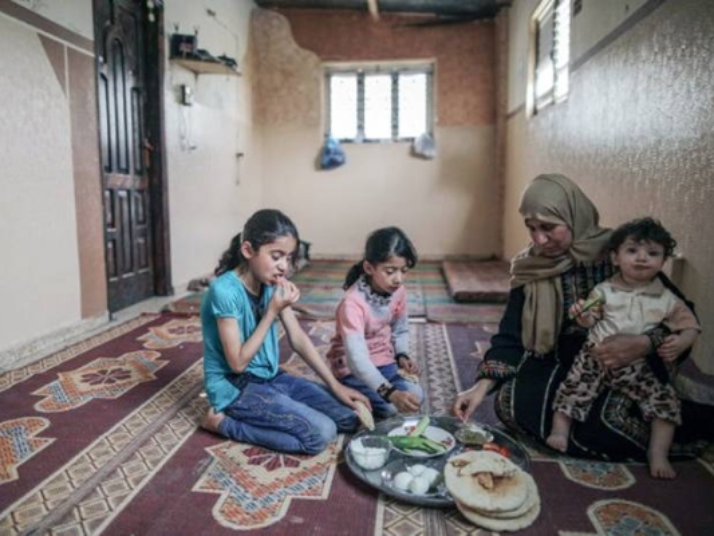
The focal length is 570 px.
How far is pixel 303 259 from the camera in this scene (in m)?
6.77

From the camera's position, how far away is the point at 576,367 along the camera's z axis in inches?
70.4

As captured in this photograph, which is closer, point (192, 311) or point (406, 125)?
point (192, 311)

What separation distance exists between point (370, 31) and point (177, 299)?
4.32 meters

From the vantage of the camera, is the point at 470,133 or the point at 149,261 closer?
the point at 149,261

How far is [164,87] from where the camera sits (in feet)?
14.8

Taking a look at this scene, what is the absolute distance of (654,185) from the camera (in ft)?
8.64

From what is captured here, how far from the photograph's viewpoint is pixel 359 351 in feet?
6.57

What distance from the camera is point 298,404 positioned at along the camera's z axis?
6.20ft

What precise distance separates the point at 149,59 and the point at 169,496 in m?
3.80

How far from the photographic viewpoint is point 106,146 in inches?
150

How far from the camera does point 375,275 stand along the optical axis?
2.07m

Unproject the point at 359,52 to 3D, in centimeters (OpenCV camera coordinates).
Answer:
(3, -266, 702)

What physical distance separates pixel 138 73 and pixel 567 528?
4.20m

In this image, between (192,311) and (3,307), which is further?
(192,311)

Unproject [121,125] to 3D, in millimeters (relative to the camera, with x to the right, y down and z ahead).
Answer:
(-1676, -1013, 4014)

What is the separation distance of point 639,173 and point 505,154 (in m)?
4.11

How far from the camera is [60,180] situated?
324cm

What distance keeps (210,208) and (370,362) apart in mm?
4076

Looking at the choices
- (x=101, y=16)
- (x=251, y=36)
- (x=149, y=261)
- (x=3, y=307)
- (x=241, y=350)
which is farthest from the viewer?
(x=251, y=36)

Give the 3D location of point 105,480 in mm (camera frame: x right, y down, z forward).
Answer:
(-722, 608, 1618)

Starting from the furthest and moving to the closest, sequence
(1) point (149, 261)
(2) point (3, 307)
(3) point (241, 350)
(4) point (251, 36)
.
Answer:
(4) point (251, 36), (1) point (149, 261), (2) point (3, 307), (3) point (241, 350)

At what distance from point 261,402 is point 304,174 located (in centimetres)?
576
